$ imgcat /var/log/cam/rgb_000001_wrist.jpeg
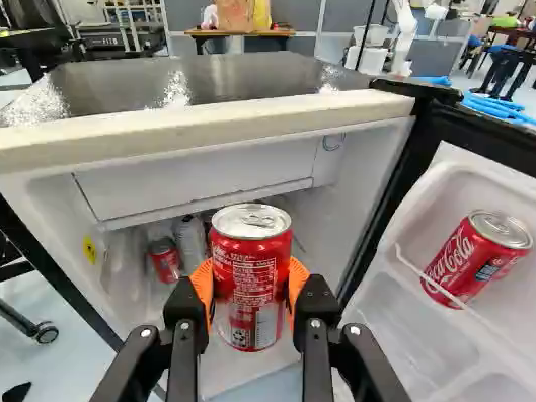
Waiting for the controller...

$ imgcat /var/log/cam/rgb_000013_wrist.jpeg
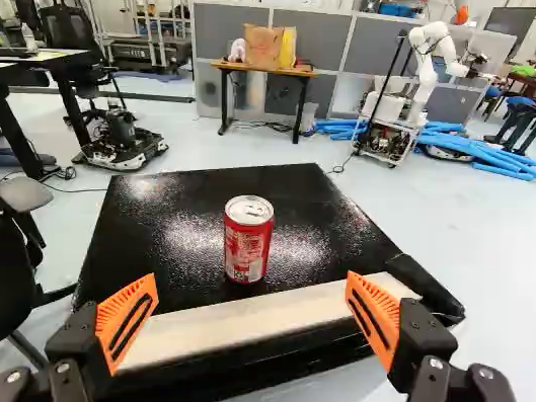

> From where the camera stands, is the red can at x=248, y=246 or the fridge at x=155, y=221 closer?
red can
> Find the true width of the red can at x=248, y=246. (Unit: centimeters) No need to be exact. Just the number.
5
